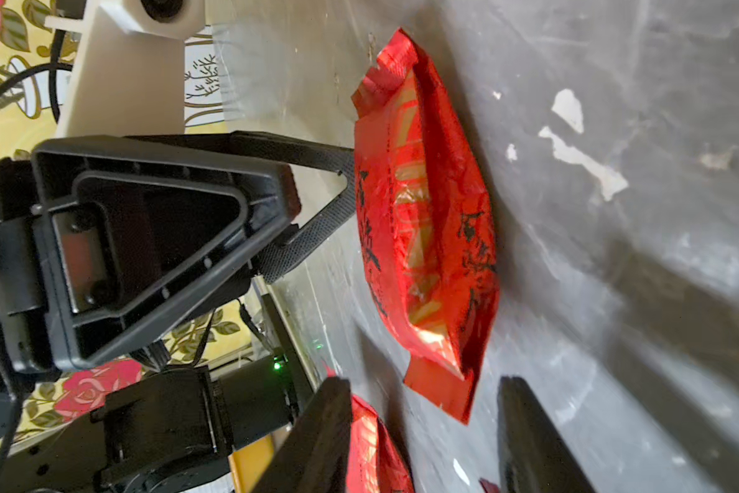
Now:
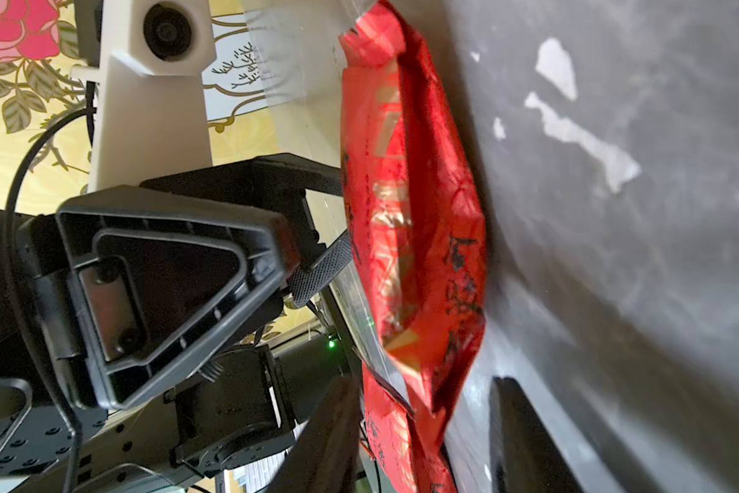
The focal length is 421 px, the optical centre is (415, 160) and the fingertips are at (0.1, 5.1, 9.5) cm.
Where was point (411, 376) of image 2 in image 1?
[432, 343]
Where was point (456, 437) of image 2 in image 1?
[422, 437]
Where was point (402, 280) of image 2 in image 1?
[424, 250]
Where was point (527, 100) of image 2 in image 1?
[540, 131]
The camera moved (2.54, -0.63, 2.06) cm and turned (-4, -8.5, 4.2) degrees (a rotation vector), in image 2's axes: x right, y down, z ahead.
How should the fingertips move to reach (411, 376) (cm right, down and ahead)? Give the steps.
In image 1: (432, 343)
Lens distortion: small
Corrected for the turn = (432, 343) rotated by (4, 8.5, -4.2) degrees = (506, 308)
Parallax in x = 506 - 411 = 95 px
Pixels from centre = 506 - 415 = 91 px
Depth = (focal length * move right - pixels from centre * move ahead) / parallax = (421 * 2.54 - 91 * 2.06) / 95 = (1069.34 - 187.46) / 95 = 881.88 / 95 = 9.3 cm
Right of the camera: about -0.1 cm
Down from the camera: about 4.5 cm
From the fingertips = (right, down, depth) - fingertips = (-0.1, 4.5, 9.3) - (0.1, 5.1, 9.5) = (-0.2, -0.6, -0.2) cm
Would the fingertips close on that exact spot? yes
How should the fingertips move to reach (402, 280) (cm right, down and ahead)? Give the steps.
In image 1: (424, 250)
Lens distortion: small
Corrected for the turn = (424, 250) rotated by (4, 8.5, -4.2) degrees = (492, 218)
Parallax in x = 492 - 402 = 90 px
Pixels from centre = 492 - 415 = 77 px
Depth = (focal length * move right - pixels from centre * move ahead) / parallax = (421 * 2.54 - 77 * 2.06) / 90 = (1069.34 - 158.62) / 90 = 910.72 / 90 = 10.1 cm
Right of the camera: about -0.3 cm
Down from the camera: about 2.7 cm
From the fingertips = (right, down, depth) - fingertips = (-0.3, 2.7, 10.1) - (0.1, 5.1, 9.5) = (-0.4, -2.4, 0.6) cm
Would the fingertips close on that exact spot? no
